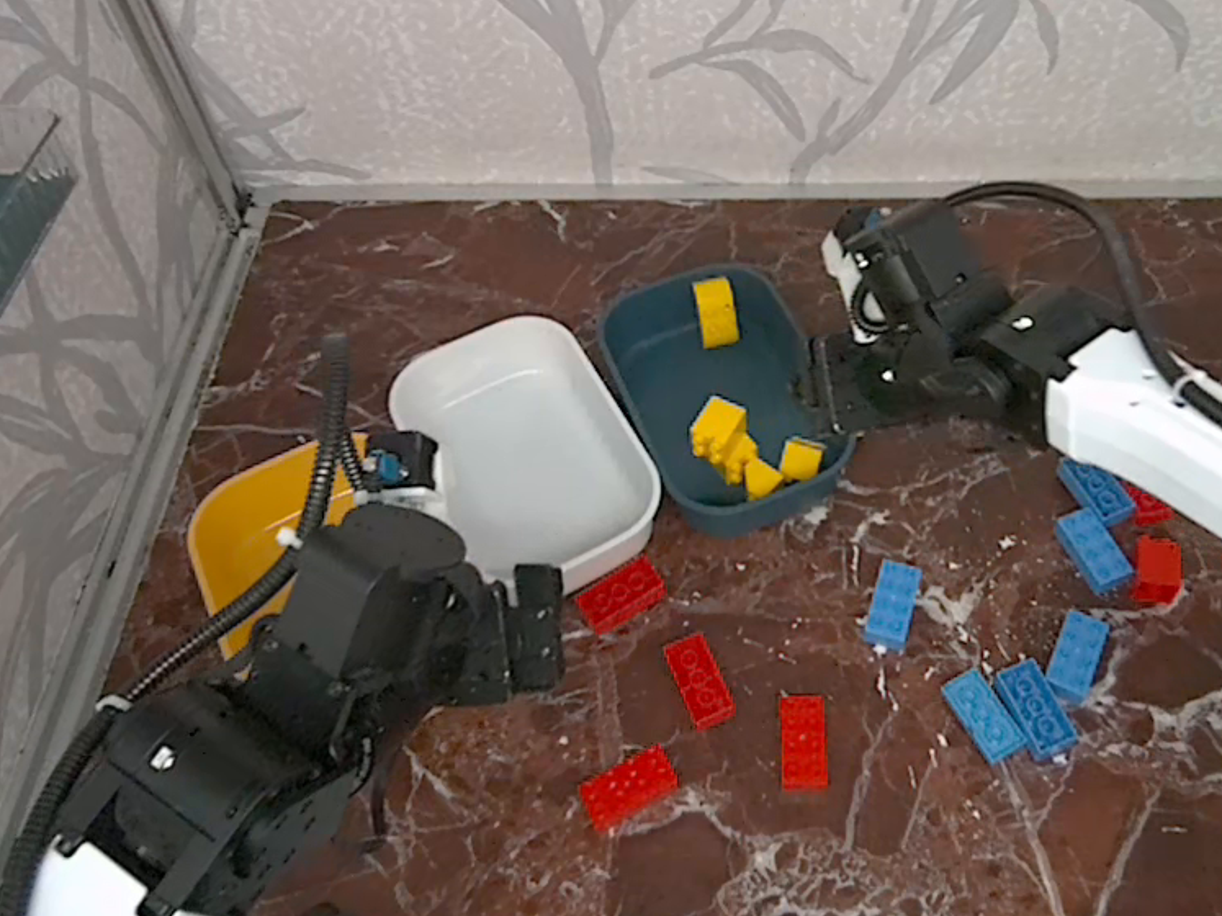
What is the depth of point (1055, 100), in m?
1.197
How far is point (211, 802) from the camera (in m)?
0.460
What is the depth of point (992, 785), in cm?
85.8
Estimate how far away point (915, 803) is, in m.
0.853
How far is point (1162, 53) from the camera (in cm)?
115.5
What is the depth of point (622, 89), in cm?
117.5
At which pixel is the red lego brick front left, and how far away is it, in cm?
(640, 781), 84.0 cm
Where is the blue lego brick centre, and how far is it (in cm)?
(895, 604), 93.5 cm
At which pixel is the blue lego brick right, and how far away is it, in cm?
(1075, 661), 90.3 cm
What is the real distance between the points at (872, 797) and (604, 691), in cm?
21.1
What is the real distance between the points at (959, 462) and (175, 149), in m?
0.802
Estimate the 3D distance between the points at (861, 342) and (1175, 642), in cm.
37.3
